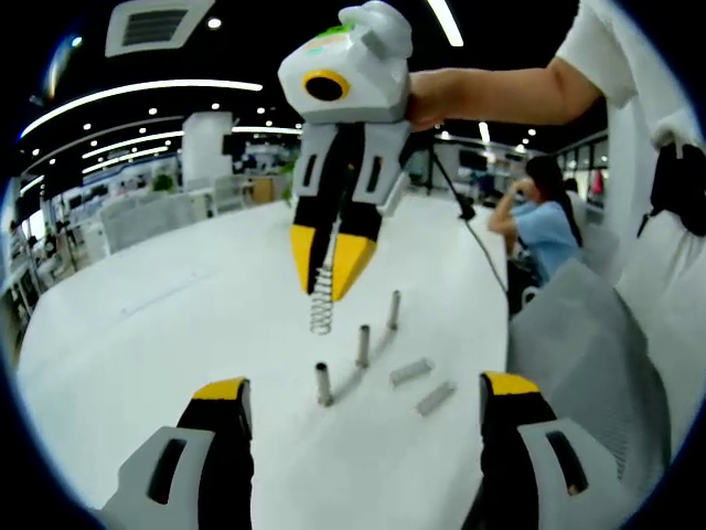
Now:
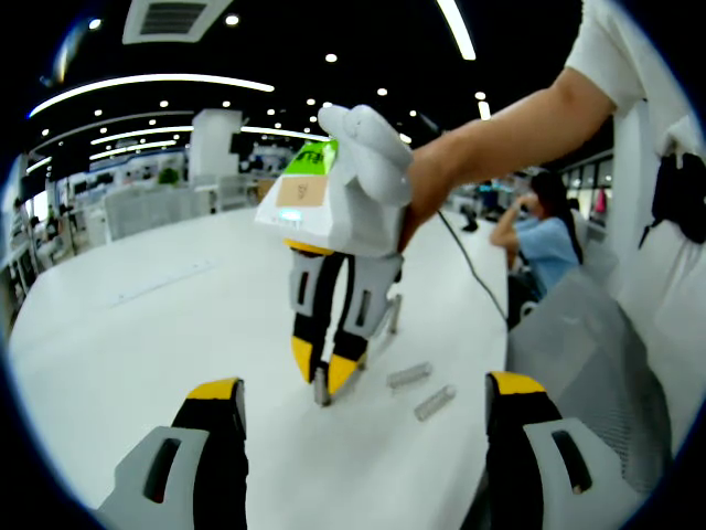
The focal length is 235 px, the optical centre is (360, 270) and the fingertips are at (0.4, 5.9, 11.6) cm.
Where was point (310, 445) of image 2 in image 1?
[314, 445]
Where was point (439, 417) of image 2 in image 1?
[442, 412]
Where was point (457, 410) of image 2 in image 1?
[459, 404]
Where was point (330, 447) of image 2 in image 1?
[334, 446]
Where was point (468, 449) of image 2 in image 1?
[469, 445]
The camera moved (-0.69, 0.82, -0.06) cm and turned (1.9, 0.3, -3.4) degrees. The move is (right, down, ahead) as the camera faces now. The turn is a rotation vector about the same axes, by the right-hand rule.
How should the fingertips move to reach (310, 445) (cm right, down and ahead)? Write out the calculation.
In image 1: (314, 445)
Lens distortion: too large to triangulate
Estimated depth ~ 16.0 cm
Right of the camera ~ -4.4 cm
Down from the camera ~ 15.3 cm
Offset = (right, down, depth) - fingertips = (-4.4, 15.3, 16.0) - (0.4, 5.9, 11.6) = (-4.8, 9.4, 4.4) cm
If I closed now, would that point be between the fingertips? no
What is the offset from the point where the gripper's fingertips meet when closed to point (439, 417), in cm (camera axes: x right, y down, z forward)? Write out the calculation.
In image 1: (442, 412)
Lens distortion: noticeable, but triangulation still works here
Corrected for the turn = (442, 412) rotated by (-1.9, -0.3, 3.4) degrees = (433, 427)
Parallax in y = 427 - 417 = 10 px
Pixels from centre = 427 - 270 = 157 px
Depth = (focal length * move down - pixels from centre * move ahead) / parallax = (235 * 0.82 - 157 * (-0.06)) / 10 = (192.7 - (-9.42)) / 10 = 202.12 / 10 = 20.2 cm
Right of the camera ~ 8.3 cm
Down from the camera ~ 15.5 cm
Offset = (right, down, depth) - fingertips = (8.3, 15.5, 20.2) - (0.4, 5.9, 11.6) = (7.9, 9.6, 8.6) cm
If I closed now, would that point be between the fingertips? no
